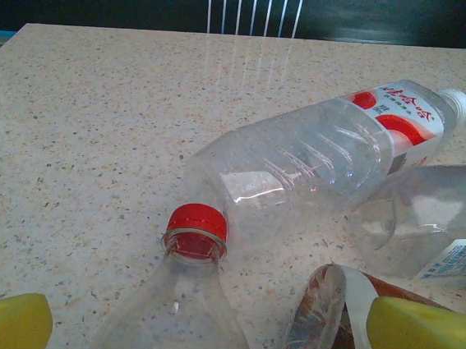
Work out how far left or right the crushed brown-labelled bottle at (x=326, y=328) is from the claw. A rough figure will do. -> 0.04 metres to the right.
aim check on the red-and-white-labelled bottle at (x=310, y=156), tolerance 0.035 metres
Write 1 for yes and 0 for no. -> 0
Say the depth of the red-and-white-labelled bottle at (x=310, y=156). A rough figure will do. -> 0.17 metres.
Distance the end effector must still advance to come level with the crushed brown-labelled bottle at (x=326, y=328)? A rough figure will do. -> 0.01 metres.
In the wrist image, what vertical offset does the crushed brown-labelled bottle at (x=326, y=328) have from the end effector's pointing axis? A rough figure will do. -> 0.02 metres down.
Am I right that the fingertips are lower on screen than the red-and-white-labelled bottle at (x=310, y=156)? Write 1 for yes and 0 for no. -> 1.
